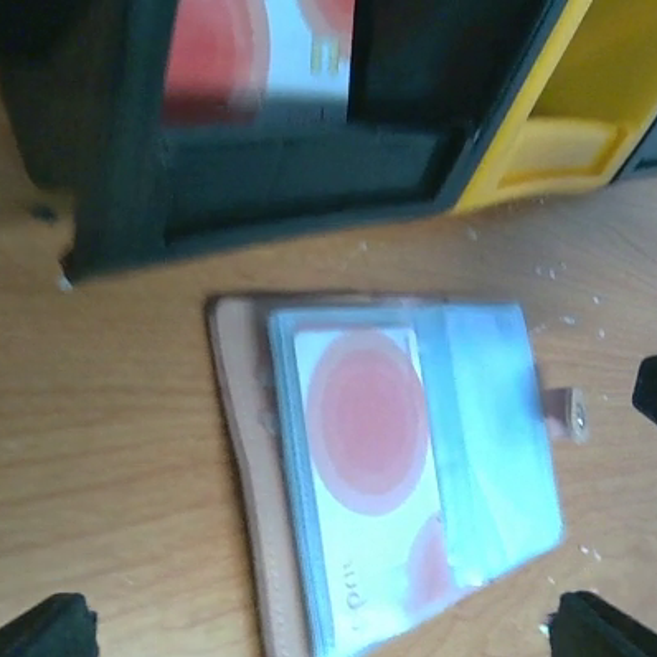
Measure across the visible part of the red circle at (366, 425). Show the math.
True size ≈ 5.2 cm
Opposite edges: (356, 333), (377, 515)
Size in the image = √((377 - 356)² + (515 - 333)²) = 183 px
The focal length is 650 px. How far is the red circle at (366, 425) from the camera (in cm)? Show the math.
Depth = focal length · true size / size in the image = 650 · 5.2 / 183 = 18.5 cm
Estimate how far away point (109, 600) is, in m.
0.142
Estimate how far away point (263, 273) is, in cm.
18.1
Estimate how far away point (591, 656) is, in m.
0.084
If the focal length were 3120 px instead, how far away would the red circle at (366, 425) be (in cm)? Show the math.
Depth = focal length · true size / size in the image = 3120 · 5.2 / 183 = 88.7 cm
